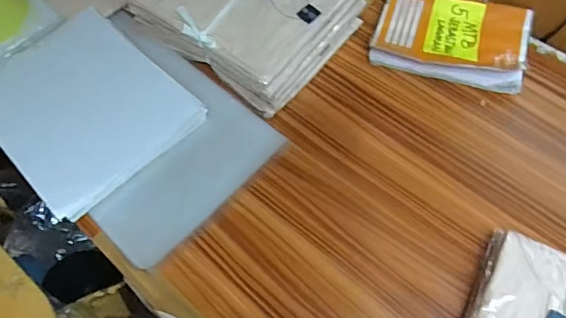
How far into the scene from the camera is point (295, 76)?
0.608m

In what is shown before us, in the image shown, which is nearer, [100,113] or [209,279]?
[209,279]

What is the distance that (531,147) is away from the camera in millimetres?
602

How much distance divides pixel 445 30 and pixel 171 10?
0.383 meters

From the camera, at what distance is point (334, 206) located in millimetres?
560

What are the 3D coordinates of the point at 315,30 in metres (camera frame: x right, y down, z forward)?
(0.042, -0.164, 0.598)

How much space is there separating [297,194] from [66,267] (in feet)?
1.231

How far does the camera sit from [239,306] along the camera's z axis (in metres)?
0.512

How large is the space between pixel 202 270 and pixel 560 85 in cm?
52.5

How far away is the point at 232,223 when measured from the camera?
0.548 m

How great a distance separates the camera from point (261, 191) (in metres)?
0.565

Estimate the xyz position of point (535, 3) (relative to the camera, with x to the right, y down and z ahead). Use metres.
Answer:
(0.352, -0.218, 0.657)

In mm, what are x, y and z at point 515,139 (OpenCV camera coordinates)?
(295, -25, 607)

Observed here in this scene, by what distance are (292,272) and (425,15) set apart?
417 millimetres

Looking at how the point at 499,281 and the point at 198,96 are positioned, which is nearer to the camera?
the point at 499,281

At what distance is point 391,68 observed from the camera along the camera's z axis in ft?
2.137

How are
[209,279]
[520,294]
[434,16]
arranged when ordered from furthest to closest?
[434,16], [209,279], [520,294]

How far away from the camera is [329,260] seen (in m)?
0.532

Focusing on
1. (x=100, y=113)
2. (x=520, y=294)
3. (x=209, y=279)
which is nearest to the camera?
(x=520, y=294)

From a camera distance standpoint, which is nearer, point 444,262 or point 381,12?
point 444,262

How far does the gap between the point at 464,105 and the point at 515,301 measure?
26.2 cm

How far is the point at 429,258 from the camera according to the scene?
529mm

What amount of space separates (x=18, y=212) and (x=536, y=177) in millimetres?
676
